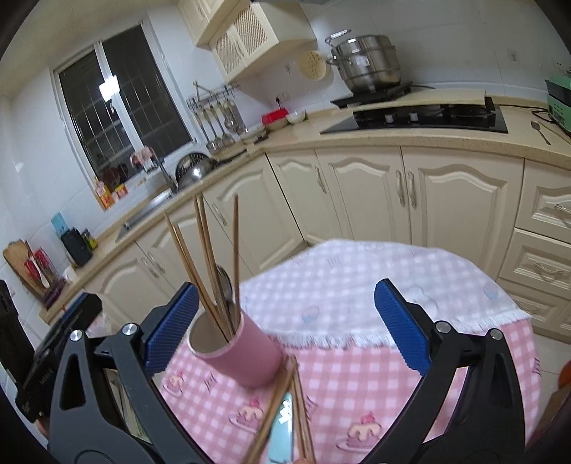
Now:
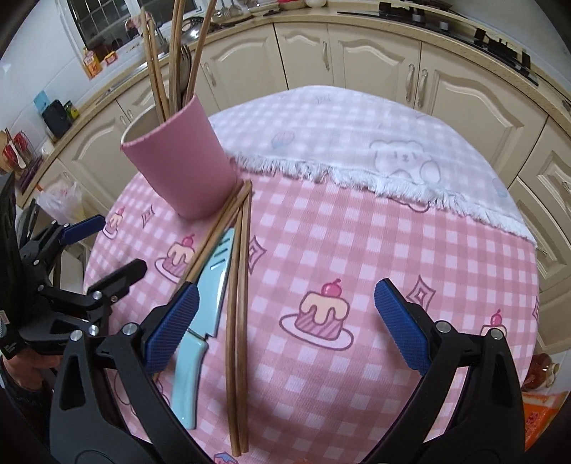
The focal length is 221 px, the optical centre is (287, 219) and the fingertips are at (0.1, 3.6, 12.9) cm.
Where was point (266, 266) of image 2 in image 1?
[319, 414]
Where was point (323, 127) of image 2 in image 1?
[340, 295]
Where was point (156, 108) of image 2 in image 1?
[208, 314]
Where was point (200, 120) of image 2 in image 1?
[251, 332]
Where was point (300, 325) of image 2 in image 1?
[350, 444]
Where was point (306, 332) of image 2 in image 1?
[355, 447]
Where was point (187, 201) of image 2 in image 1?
[250, 379]
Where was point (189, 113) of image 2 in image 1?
[244, 333]
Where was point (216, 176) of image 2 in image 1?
[269, 361]
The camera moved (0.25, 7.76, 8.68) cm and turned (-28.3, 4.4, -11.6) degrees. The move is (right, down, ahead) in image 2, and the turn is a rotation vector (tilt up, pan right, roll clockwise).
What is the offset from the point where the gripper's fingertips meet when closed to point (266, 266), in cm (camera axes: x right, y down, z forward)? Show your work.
Match in image 1: (319, 414)
Lens distortion: too large to triangulate
Estimated depth ≈ 17.9 cm
Right of the camera = (x - centre x) · depth / focal length = (266 - 287) · 17.9 / 221 = -1.7 cm
Down from the camera = (y - centre y) · depth / focal length = (266 - 219) · 17.9 / 221 = 3.8 cm
From the fingertips = (right, down, depth) - fingertips = (-1.7, 3.8, 17.9) - (0.1, 3.6, 12.9) = (-1.8, 0.2, 5.0) cm
Between the fingers? no
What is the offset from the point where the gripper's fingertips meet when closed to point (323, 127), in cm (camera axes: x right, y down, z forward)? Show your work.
Match in image 1: (340, 295)
Lens distortion: too large to triangulate
Estimated depth ≈ 25.8 cm
Right of the camera ≈ 4.5 cm
Down from the camera ≈ -11.5 cm
From the fingertips = (right, down, depth) - fingertips = (4.5, -11.5, 25.8) - (0.1, 3.6, 12.9) = (4.4, -15.1, 12.9) cm
Between the fingers? no
